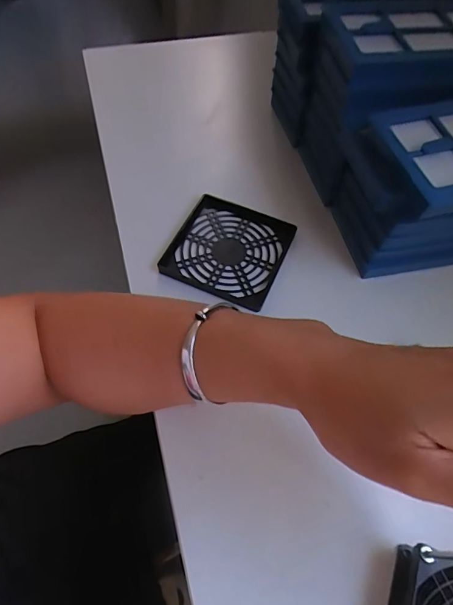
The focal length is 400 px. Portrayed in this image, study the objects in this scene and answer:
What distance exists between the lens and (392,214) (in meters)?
0.291

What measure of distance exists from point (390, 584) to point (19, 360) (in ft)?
0.883

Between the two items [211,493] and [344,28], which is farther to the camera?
[344,28]

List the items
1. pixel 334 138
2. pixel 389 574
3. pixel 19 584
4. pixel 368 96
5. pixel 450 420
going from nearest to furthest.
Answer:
pixel 450 420
pixel 389 574
pixel 368 96
pixel 334 138
pixel 19 584

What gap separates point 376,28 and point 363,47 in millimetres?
26

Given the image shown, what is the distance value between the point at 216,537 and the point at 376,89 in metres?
0.334

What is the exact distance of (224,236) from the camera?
0.376m

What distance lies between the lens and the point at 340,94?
31.4 centimetres

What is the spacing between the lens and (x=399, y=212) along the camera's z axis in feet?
0.934

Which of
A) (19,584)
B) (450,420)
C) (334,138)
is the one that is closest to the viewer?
(450,420)

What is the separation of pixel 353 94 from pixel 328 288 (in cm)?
15.6

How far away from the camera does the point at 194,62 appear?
1.931 feet

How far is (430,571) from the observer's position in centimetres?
22.6

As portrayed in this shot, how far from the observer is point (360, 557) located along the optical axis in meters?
0.254

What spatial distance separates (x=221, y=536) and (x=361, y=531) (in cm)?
9.0

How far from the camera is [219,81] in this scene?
669 millimetres

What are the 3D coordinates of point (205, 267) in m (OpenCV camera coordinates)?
(-0.018, -0.031, 0.358)

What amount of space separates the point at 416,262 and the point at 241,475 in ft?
0.752

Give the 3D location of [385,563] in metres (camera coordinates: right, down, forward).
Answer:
(0.099, 0.162, 0.252)

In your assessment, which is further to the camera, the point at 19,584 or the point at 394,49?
the point at 19,584

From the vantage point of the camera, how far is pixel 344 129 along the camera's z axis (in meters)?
0.314

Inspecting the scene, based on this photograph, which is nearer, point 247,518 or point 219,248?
point 247,518

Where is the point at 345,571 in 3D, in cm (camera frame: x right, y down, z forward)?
(7.4, 16.6, 25.1)
